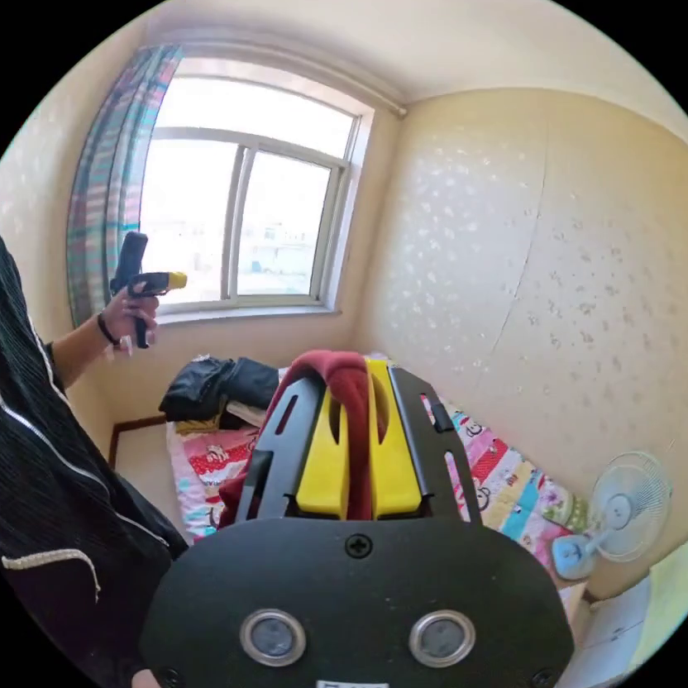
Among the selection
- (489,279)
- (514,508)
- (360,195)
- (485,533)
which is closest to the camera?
(485,533)

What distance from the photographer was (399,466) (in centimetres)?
6.4

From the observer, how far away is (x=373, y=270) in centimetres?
214.9

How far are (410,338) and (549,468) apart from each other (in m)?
1.395

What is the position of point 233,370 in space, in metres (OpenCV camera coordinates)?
(-0.551, 0.120, 1.074)

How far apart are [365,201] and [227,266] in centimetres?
130.8

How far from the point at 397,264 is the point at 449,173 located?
870mm

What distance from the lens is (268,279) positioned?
1976 mm

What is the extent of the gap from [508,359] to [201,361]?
177.2 cm

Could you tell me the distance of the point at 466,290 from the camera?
139.8 cm

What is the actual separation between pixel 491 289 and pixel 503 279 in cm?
9.9

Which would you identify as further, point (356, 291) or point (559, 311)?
point (356, 291)

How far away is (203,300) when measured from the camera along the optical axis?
166.2 cm

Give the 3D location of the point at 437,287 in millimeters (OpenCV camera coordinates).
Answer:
(682, -427, 1588)

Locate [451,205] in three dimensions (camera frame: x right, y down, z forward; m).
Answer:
(0.758, -1.025, 1.406)

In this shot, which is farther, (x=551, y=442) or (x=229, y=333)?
(x=229, y=333)

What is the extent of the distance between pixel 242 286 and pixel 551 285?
221.8 cm

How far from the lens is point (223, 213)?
59.80 inches

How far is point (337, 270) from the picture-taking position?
6.812 ft

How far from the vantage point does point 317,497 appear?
0.057m

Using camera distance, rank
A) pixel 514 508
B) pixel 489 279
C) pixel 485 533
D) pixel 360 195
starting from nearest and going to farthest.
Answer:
pixel 485 533, pixel 514 508, pixel 489 279, pixel 360 195

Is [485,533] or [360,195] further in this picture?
[360,195]

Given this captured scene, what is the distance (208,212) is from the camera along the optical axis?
1449mm
